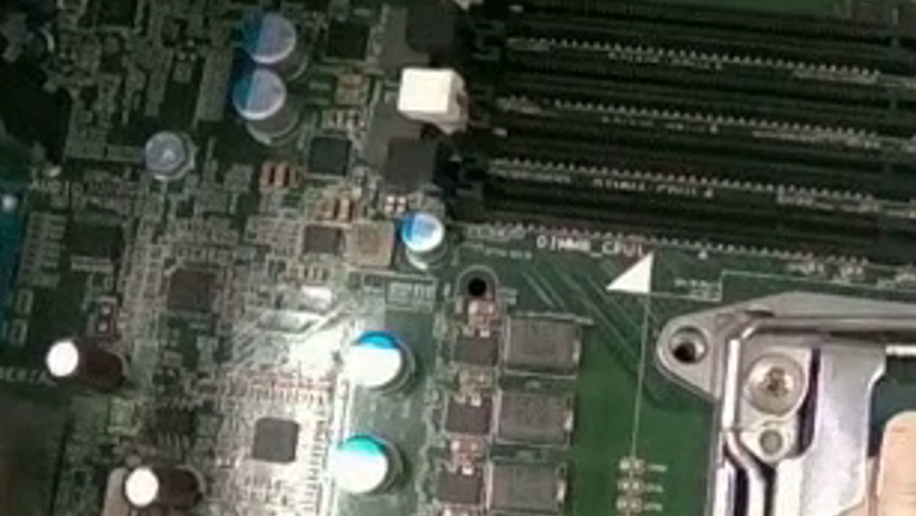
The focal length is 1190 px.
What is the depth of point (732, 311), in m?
0.17
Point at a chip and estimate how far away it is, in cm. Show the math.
Location: (535, 344)
Opposite edges: (502, 343), (580, 343)
Span in pixels = 580 - 502 = 78 px
Real span ≈ 1.1 cm
Depth = focal length * real span / span in pixels = 1190 * 1.1 / 78 = 16.8 cm
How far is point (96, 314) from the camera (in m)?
0.18
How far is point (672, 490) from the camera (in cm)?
17.1
